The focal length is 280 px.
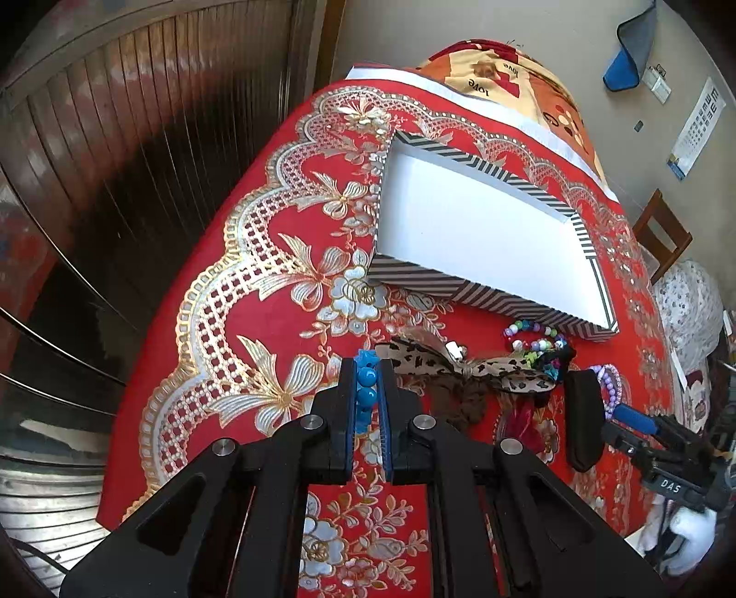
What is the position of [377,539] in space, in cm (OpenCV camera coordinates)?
(1.0, 17.0, 14.9)

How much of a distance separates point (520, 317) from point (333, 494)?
0.759 feet

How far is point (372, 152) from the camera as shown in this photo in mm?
347

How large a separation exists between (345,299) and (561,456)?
0.266 metres

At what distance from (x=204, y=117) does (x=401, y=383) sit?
1.441ft

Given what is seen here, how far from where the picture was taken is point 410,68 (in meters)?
0.417

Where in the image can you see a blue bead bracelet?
(366, 377)

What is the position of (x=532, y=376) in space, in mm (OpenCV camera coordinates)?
(126, 56, 180)

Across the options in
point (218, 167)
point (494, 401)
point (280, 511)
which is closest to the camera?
point (280, 511)

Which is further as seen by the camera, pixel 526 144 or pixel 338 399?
pixel 526 144

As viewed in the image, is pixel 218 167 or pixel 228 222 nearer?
pixel 228 222

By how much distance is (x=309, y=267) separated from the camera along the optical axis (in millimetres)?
241

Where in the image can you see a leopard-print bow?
(465, 368)

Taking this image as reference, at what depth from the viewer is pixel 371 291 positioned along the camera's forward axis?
9.55 inches

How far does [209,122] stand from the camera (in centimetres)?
32.4

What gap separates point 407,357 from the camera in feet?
0.607

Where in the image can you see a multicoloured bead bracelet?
(536, 333)

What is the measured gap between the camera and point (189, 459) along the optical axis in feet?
0.489

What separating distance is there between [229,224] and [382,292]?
0.521 feet

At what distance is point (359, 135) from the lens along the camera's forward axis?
0.363m
